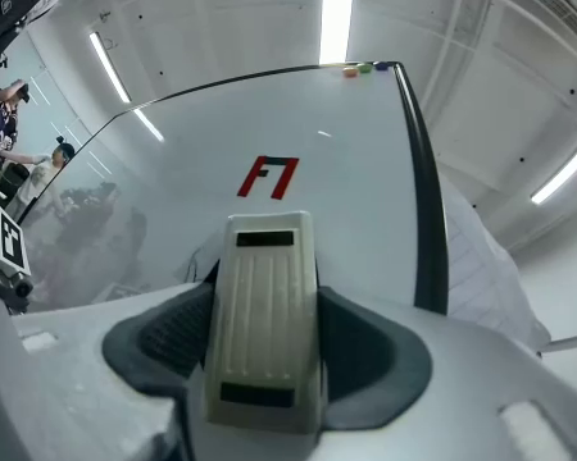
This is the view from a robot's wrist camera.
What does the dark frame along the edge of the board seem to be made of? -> It seems to be made of dark metal or plastic.
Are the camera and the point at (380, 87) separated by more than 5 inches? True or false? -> true
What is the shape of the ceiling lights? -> Long, narrow rectangles
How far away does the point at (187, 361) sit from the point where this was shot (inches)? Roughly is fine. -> 3 inches
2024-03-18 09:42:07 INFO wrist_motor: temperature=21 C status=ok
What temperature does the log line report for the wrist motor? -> The log line reports a wrist motor temperature of 21 C.
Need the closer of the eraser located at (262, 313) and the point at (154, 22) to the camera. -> the eraser located at (262, 313)
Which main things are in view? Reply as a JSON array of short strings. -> ["whiteboard", "pale ribbed block held in the gripper", "black gripper fingers", "red and black marks on the board", "small colourful objects at the board's edge", "ceiling lights", "people", "black-and-white square marker"]
